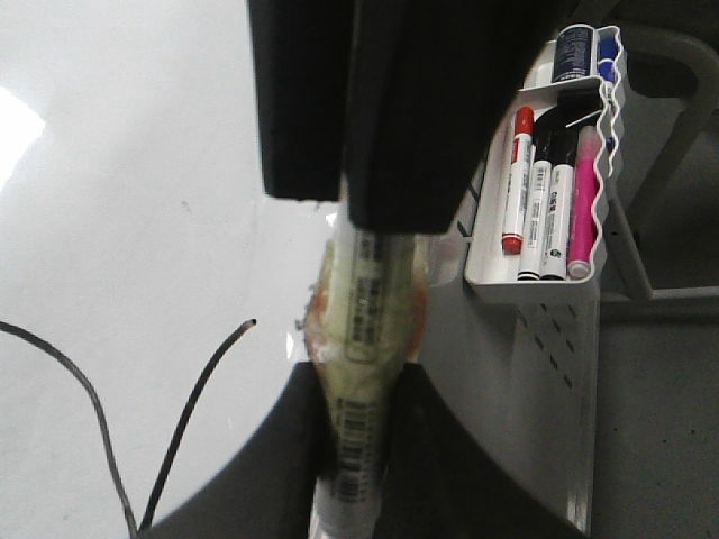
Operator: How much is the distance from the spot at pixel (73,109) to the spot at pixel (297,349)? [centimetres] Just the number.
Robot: 13.3
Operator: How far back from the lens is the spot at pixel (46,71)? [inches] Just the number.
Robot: 9.0
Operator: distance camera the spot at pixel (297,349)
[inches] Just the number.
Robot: 8.3
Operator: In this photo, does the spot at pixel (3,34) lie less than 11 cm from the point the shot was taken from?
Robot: no
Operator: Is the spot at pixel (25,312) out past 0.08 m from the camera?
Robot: yes
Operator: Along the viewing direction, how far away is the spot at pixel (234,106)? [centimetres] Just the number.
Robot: 25.1
